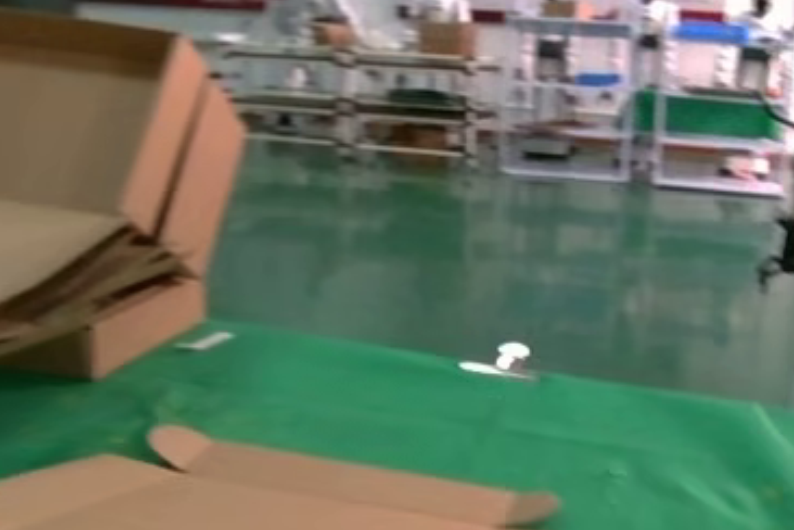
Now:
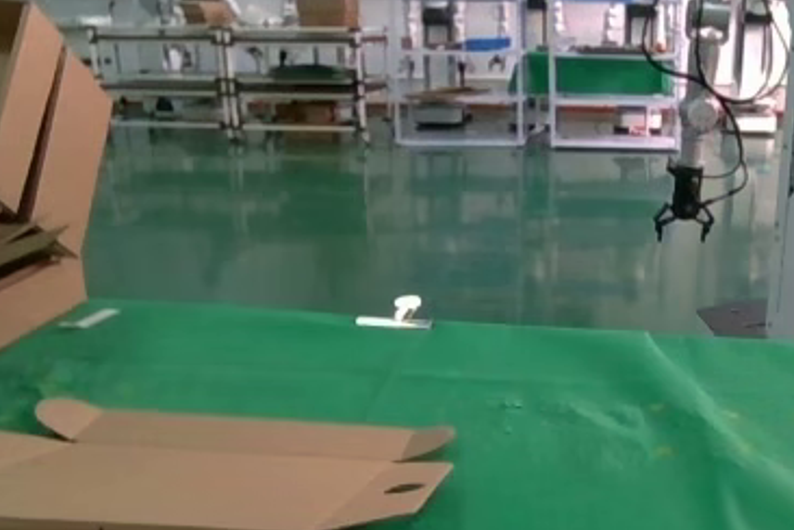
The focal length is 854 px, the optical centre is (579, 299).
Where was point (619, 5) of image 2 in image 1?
[732, 48]
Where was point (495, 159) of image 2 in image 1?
[596, 193]
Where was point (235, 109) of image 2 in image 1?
[350, 128]
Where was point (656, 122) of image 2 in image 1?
[762, 167]
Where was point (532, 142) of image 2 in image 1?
[635, 178]
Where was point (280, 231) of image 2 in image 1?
[384, 250]
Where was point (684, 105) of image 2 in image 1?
out of view
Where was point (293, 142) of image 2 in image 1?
[403, 163]
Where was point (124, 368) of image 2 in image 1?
[235, 396]
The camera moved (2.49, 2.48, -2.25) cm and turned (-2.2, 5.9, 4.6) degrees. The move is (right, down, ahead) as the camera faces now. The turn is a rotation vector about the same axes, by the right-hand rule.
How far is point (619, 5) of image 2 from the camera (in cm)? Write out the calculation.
Same point in image 1: (732, 48)
Lens distortion: small
With the camera's turn undone = (732, 48) rotated by (2.2, -5.9, -4.6) degrees = (622, 7)
Parallax in x = 622 − 619 = 3 px, too small to triangulate
Depth by eye ≈ 545.4 cm
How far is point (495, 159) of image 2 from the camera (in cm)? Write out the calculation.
Same point in image 1: (596, 193)
Lens distortion: small
With the camera's turn undone = (596, 193) rotated by (2.2, -5.9, -4.6) degrees = (498, 162)
Parallax in x = 498 − 495 = 3 px, too small to triangulate
Depth by eye ≈ 552.8 cm
